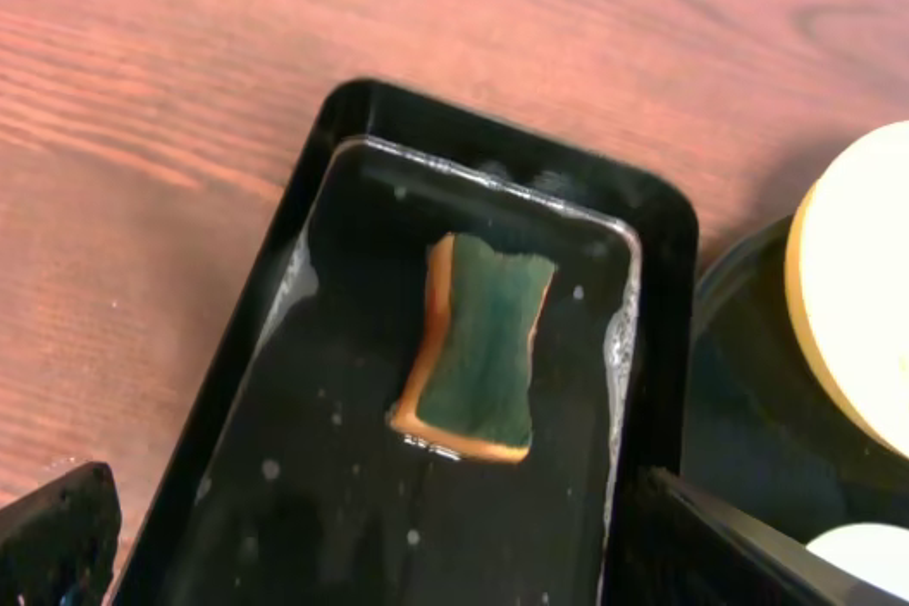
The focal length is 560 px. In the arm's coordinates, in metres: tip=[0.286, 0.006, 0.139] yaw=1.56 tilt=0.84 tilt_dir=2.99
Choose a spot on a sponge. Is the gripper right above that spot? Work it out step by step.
Sponge: pixel (477, 345)
Going straight down, the gripper lands at: (314, 507)
Offset right in the picture ≈ 0.063 m
Offset up in the picture ≈ 0.065 m
Picture right, in the arm's axes = (cos(yaw), sin(yaw)) = (cos(1.56), sin(1.56)) = (0.011, 1.000)
Picture up, in the arm's axes = (-sin(yaw), cos(yaw)) = (-1.000, 0.011)
Move = offset right * picture right + offset up * picture up = 0.063 * (0.011, 1.000) + 0.065 * (-1.000, 0.011) = (-0.064, 0.064) m
Target = tip + move = (0.286, 0.006) + (-0.064, 0.064) = (0.222, 0.070) m
Distance to move = sqrt((-0.064)^2 + 0.064^2) = 0.091 m
Lined up (within 0.02 m)? 0.091 >= 0.02, so no
